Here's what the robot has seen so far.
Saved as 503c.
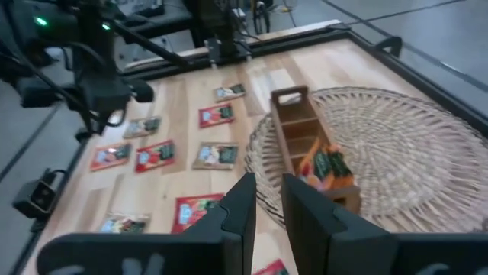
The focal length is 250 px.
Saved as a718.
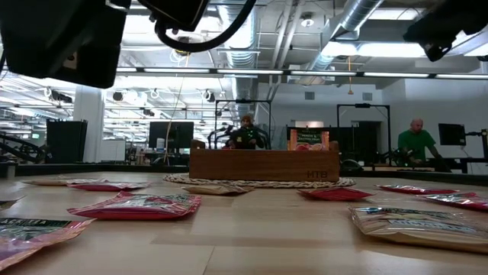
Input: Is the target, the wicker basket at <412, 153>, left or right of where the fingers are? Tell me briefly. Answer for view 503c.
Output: Right, as far as I can tell.
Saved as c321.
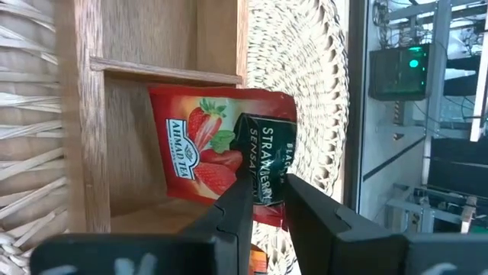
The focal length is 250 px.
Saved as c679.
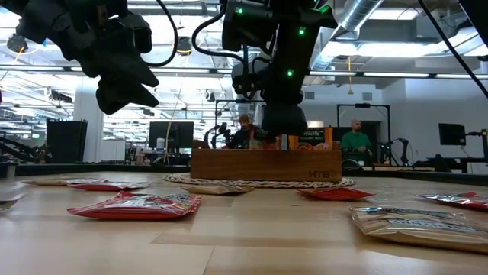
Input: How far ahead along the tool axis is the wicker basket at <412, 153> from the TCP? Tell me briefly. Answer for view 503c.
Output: Estimated 25.8 centimeters.
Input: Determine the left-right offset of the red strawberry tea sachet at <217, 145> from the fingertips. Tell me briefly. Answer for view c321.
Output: For the red strawberry tea sachet at <217, 145>: 2.2 centimeters left.
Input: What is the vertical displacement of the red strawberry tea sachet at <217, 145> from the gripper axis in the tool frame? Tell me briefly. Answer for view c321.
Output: About 1.4 centimeters up.
